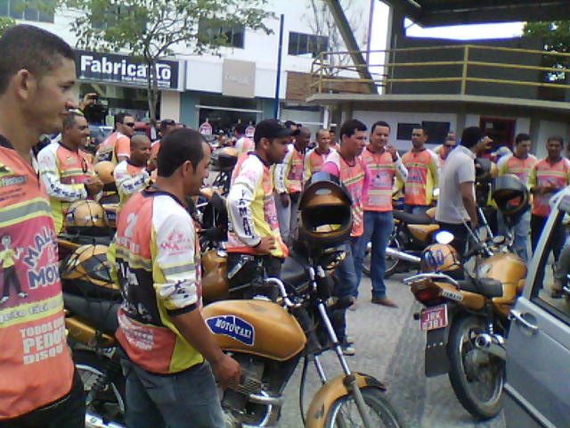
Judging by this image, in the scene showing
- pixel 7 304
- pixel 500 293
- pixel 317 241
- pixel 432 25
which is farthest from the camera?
pixel 432 25

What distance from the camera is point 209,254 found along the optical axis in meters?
4.82

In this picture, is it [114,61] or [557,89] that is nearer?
[557,89]

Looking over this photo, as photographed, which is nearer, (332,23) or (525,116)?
(525,116)

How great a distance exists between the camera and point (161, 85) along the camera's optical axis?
31.1m

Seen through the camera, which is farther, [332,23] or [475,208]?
[332,23]

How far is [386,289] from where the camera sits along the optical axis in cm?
751

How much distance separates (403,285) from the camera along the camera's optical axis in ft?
25.4

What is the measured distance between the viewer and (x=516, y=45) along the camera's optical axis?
18891 millimetres

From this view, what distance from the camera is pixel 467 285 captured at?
416 cm

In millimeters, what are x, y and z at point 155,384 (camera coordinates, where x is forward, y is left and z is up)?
(2488, 513, -675)

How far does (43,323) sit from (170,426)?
1033 millimetres

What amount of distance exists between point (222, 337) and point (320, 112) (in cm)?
3418

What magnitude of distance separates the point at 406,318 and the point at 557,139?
344 cm

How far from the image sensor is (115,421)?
328 centimetres

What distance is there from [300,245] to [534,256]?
1231 mm

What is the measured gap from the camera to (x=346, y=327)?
5512mm

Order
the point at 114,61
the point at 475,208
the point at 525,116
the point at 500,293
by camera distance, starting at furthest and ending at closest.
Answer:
1. the point at 114,61
2. the point at 525,116
3. the point at 475,208
4. the point at 500,293

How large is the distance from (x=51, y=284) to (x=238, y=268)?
9.49 ft

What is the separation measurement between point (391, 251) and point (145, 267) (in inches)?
209

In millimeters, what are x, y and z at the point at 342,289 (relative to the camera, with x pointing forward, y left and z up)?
(5125, -468, -614)

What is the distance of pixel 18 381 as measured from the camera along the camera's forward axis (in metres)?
1.62

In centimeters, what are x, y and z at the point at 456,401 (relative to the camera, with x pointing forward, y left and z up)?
(438, -119, -131)
